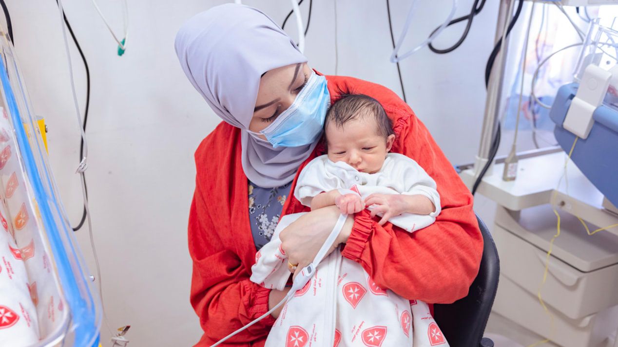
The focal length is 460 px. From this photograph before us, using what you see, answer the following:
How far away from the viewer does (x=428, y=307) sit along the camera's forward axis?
3.16ft

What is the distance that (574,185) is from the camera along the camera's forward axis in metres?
1.59

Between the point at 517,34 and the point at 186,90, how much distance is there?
148 cm

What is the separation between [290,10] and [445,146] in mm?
1003

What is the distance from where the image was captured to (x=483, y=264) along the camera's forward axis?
94cm

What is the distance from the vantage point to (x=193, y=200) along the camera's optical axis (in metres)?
1.20

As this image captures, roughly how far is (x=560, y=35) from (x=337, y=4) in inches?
46.5

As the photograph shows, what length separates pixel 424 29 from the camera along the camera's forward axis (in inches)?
74.0

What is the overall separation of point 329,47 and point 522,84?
0.74m

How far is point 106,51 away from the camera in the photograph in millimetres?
1407

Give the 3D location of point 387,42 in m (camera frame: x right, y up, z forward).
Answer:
(0.32, 0.53, 1.84)

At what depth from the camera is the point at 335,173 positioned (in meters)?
0.98

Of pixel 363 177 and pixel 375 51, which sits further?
pixel 375 51

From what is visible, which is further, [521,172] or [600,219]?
[521,172]

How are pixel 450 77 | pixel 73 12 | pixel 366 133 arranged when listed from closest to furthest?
pixel 366 133 → pixel 73 12 → pixel 450 77

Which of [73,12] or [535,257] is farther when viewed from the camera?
[535,257]

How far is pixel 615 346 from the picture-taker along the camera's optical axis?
1.35 m

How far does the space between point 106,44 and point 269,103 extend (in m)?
0.74

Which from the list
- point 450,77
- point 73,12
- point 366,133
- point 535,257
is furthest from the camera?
point 450,77

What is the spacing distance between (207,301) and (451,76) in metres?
1.47

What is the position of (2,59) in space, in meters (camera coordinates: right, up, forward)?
(-0.64, 0.24, 0.96)

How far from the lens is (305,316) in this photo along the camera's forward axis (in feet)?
2.87

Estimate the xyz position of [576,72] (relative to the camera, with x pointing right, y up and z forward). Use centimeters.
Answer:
(90, 34, 154)
